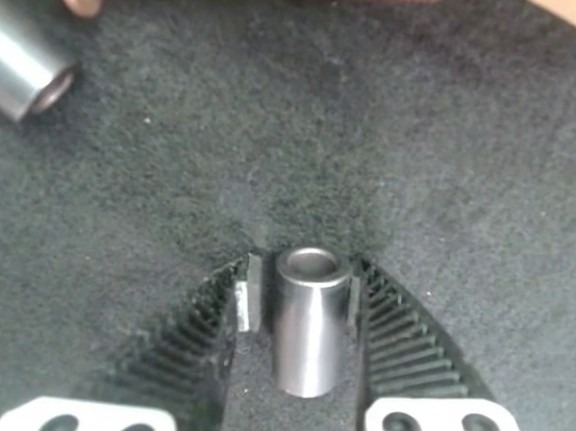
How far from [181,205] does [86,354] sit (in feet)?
0.180

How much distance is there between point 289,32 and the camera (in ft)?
0.296

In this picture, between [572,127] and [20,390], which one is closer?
[572,127]

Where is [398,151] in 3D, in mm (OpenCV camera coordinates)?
(24, -14, 100)

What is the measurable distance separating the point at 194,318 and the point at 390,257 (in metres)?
0.047

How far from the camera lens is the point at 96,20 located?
90 mm

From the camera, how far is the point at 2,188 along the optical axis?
105 mm

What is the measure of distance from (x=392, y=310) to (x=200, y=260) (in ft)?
0.151

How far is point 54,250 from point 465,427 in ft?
0.312

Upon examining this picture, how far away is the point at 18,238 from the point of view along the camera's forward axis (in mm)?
112

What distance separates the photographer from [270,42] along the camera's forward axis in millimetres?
91

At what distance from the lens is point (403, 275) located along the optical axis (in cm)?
11.4

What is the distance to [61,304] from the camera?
121mm

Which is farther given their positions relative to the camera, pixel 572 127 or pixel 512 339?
pixel 512 339

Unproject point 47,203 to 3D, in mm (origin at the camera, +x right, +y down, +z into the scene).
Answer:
(-54, -3, 107)

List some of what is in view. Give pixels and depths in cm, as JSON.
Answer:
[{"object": "smooth grey steel sleeve", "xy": [307, 323], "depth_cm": 11.1}]

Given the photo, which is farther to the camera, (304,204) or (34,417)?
(304,204)

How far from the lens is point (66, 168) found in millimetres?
103
